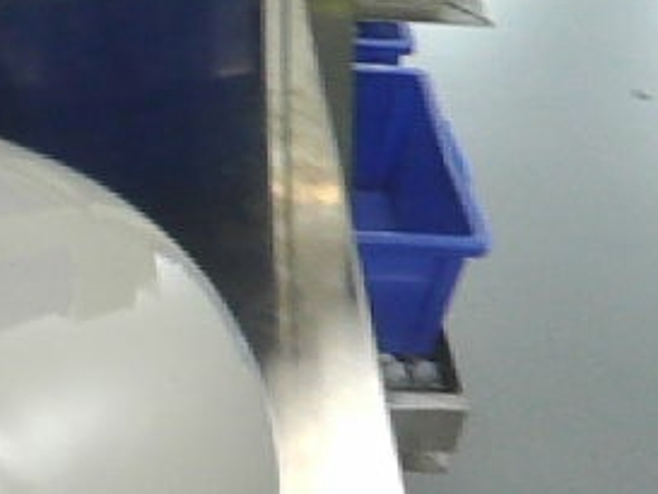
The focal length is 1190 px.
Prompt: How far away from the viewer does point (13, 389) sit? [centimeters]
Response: 8.4 cm.

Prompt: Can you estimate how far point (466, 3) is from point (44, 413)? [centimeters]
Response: 80.7 cm.

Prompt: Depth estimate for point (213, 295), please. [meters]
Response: 0.130 m.

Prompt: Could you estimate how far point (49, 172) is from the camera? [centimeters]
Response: 12.5 cm.

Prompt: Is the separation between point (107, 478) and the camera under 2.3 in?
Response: Nope.

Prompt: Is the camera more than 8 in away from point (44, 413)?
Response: Nope.

